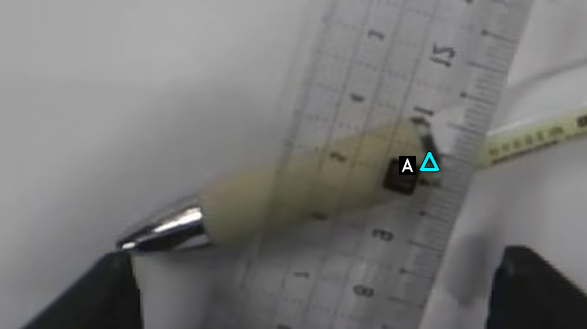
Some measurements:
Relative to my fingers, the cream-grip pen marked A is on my right.
